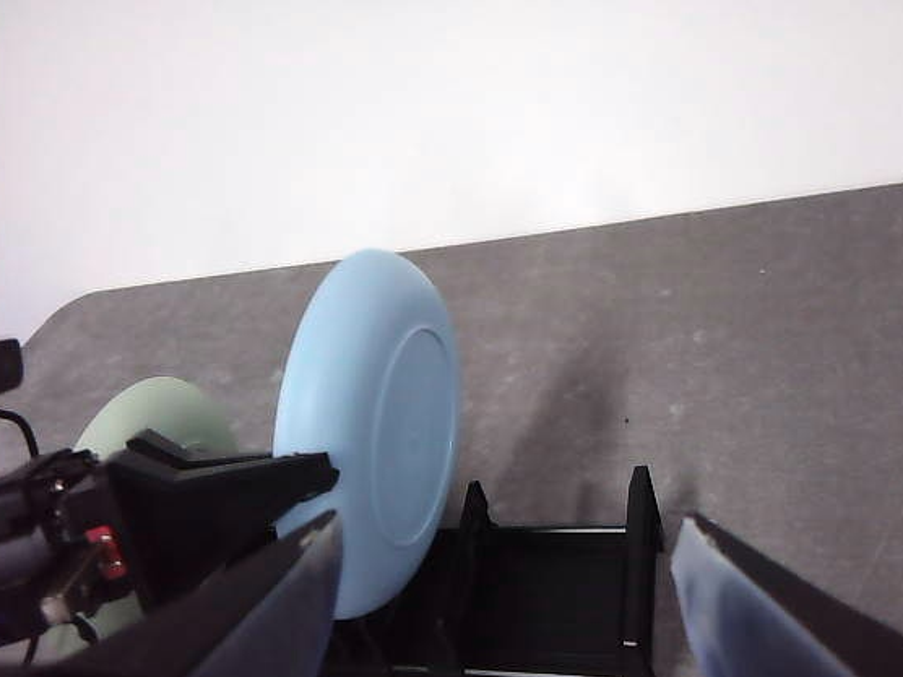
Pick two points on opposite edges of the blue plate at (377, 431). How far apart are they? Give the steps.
True span ~ 19.5 cm
Edge pixels: (343, 620), (387, 252)
Span in the image = sqrt((387 - 343)**2 + (620 - 252)**2) = 371 px
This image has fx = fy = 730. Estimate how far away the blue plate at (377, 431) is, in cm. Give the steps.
Depth = focal length * true span / span in the image = 730 * 19.5 / 371 = 38.4 cm
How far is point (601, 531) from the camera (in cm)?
49.6
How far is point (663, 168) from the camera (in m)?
0.754
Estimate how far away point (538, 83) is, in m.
0.719
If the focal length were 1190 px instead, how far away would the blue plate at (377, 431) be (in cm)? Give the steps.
Depth = focal length * true span / span in the image = 1190 * 19.5 / 371 = 62.5 cm
